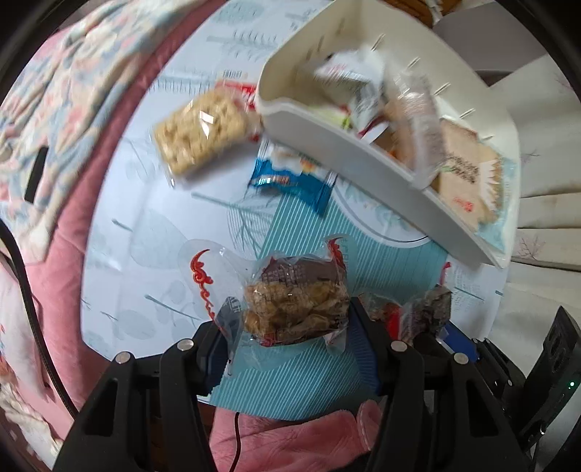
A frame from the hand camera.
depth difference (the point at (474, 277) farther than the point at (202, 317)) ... 49 mm
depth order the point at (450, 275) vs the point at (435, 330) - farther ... the point at (450, 275)
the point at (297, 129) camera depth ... 149 mm
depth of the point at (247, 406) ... 211 mm
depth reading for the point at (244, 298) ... 99 mm
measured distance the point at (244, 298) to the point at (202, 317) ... 131 mm
